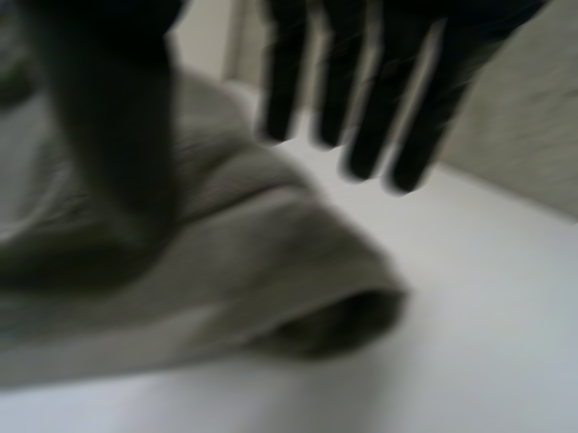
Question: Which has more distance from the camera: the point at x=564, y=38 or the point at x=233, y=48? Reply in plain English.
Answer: Of the point at x=233, y=48 and the point at x=564, y=38, the more distant from the viewpoint is the point at x=233, y=48.

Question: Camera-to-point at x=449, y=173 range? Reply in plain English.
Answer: The depth of the point at x=449, y=173 is 60.7 cm.

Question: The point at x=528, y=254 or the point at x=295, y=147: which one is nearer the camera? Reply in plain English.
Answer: In this photo, of the point at x=528, y=254 and the point at x=295, y=147, the one closer to the camera is the point at x=528, y=254.

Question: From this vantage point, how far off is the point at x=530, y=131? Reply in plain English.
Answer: The estimated depth of the point at x=530, y=131 from the camera is 54.1 cm.

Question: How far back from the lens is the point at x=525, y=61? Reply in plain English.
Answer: The point at x=525, y=61 appears at a camera distance of 52.4 cm.

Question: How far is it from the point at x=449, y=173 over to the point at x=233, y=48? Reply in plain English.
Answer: The 3D distance between the point at x=449, y=173 and the point at x=233, y=48 comes to 60.9 cm.

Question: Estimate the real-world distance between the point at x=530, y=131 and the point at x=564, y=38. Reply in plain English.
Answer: Taking depth into account, the point at x=530, y=131 and the point at x=564, y=38 are 12.8 cm apart.

